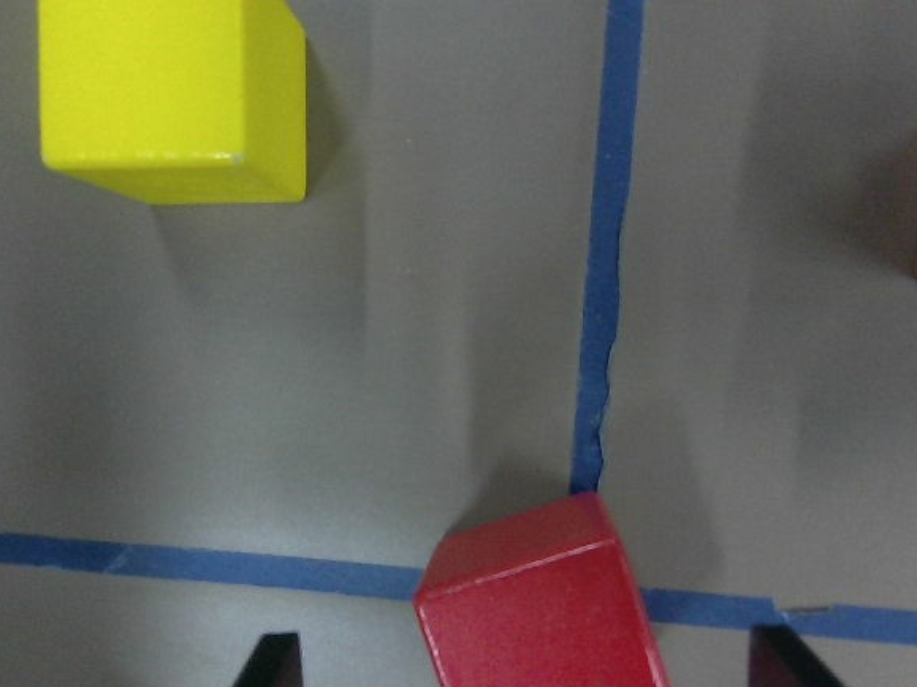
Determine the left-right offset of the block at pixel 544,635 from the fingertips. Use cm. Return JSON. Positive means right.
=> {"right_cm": 0.6}
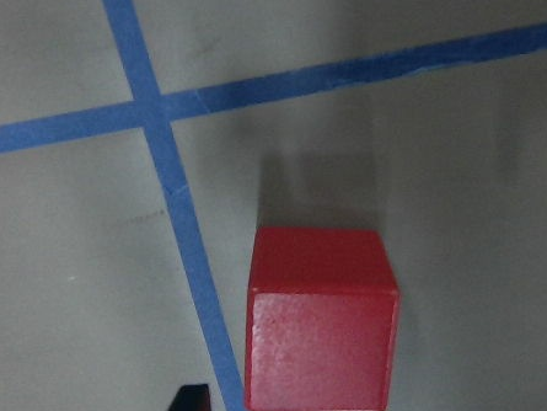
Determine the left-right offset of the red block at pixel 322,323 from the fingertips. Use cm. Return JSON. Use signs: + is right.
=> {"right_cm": -1.7}
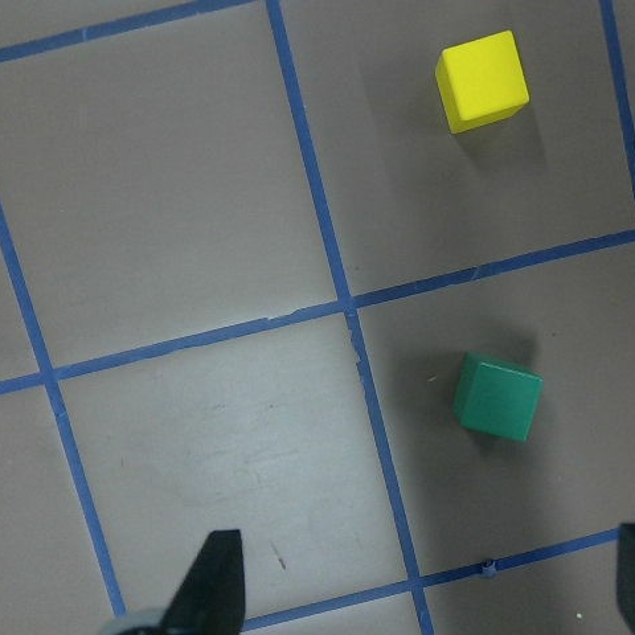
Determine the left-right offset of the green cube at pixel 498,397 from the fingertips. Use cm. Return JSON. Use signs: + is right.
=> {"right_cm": 7.2}
